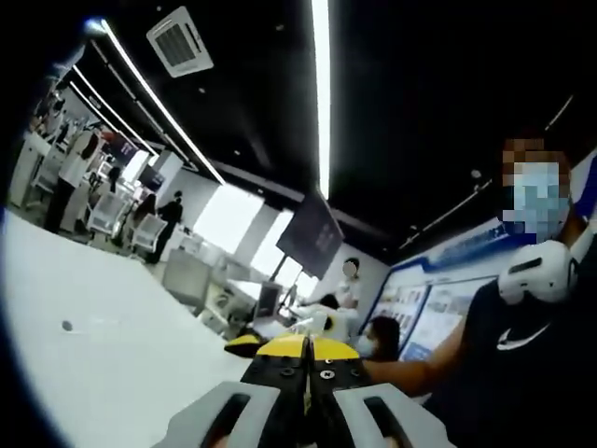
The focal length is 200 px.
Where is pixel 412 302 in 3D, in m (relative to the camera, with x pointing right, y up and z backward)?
(1.493, -0.836, -2.481)

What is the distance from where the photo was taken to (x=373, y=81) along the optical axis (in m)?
1.290

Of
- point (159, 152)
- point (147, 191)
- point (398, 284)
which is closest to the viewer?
point (147, 191)

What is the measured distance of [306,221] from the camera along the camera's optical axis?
3.195ft

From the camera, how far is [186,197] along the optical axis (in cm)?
525.3

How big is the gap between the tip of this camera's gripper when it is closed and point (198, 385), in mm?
555

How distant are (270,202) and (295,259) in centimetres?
446.6

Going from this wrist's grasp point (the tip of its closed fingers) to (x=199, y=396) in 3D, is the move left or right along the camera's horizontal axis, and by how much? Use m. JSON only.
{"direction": "left", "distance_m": 0.297}

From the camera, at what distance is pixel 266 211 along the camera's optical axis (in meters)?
5.146

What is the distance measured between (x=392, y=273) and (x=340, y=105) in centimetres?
367.5

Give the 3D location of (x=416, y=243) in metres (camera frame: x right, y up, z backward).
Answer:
(2.069, 0.029, -3.410)

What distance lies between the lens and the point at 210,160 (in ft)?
13.802

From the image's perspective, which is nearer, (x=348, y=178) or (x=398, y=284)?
(x=348, y=178)

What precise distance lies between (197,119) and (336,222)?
374.0 cm

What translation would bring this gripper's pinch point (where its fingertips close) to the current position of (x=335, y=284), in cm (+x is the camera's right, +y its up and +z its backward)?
(60.9, -85.6, -433.2)

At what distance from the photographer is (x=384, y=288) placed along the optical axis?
4.175m

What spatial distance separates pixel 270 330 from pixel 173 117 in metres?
4.116

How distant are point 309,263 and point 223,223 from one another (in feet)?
15.145

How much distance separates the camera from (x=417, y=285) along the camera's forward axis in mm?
2667

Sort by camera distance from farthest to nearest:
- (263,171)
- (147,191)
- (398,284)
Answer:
(263,171), (398,284), (147,191)

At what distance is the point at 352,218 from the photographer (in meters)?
3.999

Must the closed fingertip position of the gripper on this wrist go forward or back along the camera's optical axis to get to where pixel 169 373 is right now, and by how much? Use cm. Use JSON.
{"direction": "forward", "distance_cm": 23.8}

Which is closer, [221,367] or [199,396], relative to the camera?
[199,396]

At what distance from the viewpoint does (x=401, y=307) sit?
2.769 meters

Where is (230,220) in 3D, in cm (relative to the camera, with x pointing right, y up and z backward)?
(-212.2, 65.1, -507.3)

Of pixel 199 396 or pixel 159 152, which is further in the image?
pixel 159 152

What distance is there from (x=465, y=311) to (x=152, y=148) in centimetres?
880.8
